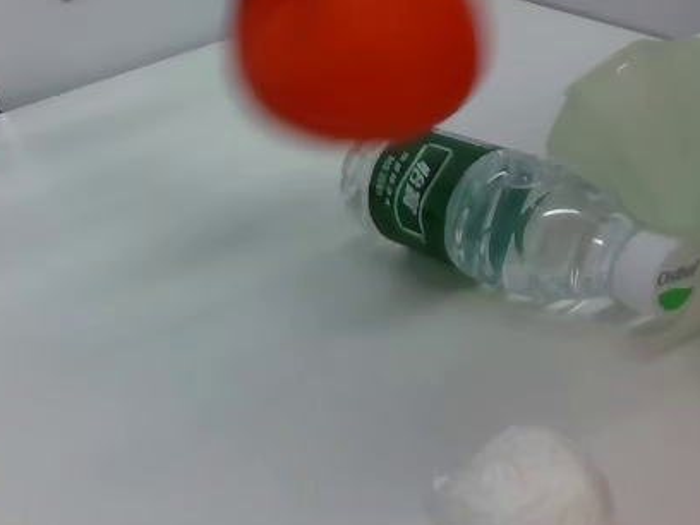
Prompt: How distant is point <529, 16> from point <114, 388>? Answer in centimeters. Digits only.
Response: 47.7

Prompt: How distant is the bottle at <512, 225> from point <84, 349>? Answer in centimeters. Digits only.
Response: 21.2

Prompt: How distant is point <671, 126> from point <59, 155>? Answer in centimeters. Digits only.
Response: 41.4

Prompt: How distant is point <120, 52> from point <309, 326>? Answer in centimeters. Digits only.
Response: 47.6

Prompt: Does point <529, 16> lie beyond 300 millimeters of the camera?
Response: Yep.

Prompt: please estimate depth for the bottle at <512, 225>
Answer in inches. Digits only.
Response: 17.3

